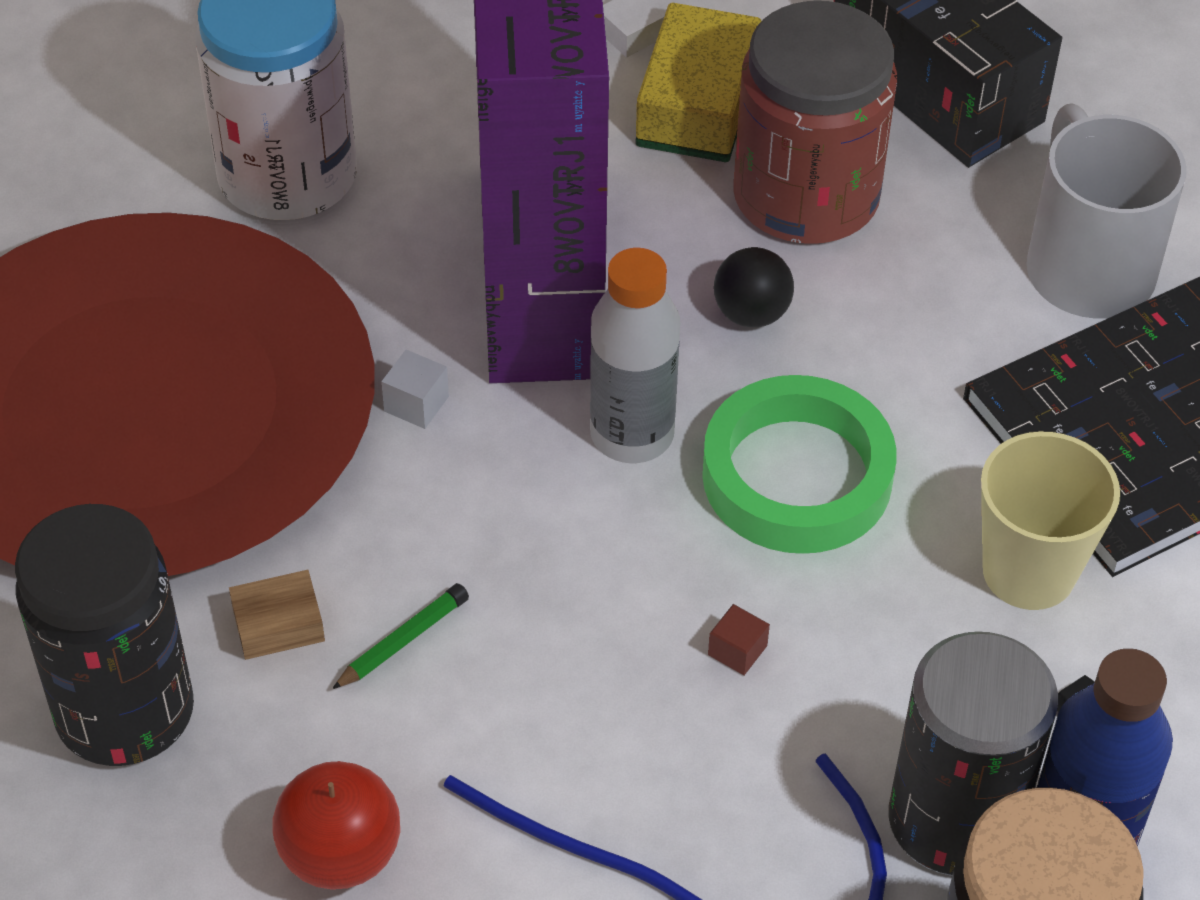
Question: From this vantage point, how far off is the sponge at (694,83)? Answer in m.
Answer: 1.51 m

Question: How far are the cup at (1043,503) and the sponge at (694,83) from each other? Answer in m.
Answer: 0.35 m

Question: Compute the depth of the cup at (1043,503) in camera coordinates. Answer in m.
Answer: 1.34 m

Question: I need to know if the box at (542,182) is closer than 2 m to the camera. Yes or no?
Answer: yes

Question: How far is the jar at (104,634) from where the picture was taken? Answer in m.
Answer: 1.17 m

